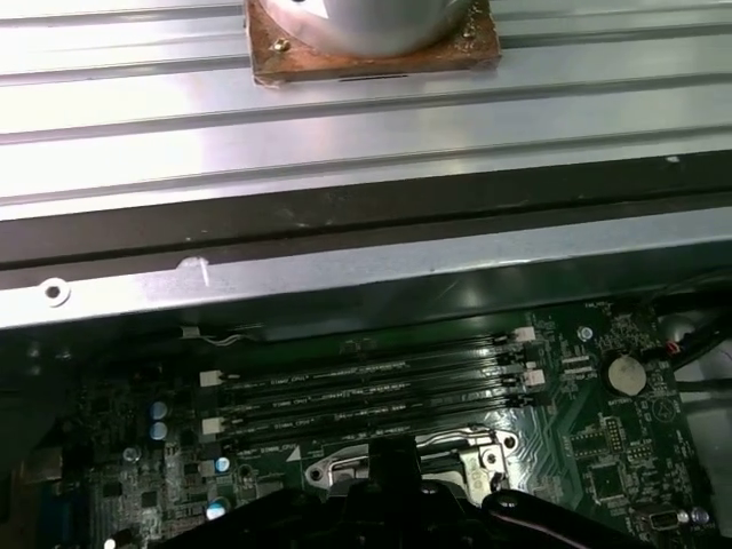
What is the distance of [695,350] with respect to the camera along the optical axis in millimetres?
249

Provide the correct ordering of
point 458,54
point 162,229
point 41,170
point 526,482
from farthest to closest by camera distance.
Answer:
1. point 458,54
2. point 41,170
3. point 526,482
4. point 162,229

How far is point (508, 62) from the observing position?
29.9cm

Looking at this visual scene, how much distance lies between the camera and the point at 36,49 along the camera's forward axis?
274mm

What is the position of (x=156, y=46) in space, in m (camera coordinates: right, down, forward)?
(-0.132, -0.148, 0.283)

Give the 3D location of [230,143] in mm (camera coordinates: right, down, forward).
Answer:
(-80, -82, 269)

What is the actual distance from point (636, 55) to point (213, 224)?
34.4 cm

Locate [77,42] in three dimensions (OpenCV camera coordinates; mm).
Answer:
(-179, -148, 278)

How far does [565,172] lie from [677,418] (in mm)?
212

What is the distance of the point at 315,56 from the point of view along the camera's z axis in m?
0.280

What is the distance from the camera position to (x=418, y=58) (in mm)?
286

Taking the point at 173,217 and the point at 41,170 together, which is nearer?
the point at 173,217

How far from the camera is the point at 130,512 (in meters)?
0.202

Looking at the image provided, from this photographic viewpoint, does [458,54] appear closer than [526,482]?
No

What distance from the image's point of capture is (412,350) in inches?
8.97

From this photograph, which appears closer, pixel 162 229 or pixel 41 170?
pixel 162 229

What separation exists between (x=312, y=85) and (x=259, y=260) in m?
0.237

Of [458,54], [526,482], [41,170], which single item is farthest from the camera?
[458,54]

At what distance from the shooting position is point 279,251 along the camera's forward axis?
80 mm

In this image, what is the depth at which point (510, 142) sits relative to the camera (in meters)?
0.284

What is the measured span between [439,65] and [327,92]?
0.074m

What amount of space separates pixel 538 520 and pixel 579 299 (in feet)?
0.527

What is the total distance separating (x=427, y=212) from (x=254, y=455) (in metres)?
0.171
